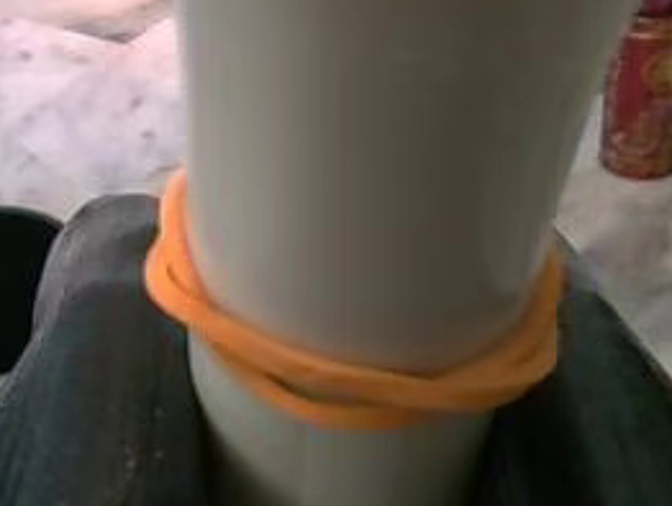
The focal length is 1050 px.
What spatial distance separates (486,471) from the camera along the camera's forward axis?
7.2cm

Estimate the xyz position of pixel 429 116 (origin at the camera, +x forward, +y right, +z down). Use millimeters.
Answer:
(61, 5, -8)

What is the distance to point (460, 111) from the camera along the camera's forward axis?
60mm

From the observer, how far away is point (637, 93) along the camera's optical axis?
126.2 centimetres

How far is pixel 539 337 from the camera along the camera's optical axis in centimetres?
6.3

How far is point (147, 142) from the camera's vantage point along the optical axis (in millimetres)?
1519

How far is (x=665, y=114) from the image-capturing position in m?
1.278

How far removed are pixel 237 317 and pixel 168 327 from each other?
14 millimetres

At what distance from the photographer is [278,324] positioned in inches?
2.34

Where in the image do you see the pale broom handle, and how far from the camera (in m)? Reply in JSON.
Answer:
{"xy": [352, 52], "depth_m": 0.058}

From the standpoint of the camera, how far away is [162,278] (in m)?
0.062

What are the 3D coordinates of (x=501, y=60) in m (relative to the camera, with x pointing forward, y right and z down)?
(0.058, 0.009, -0.011)

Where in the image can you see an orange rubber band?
(342, 360)
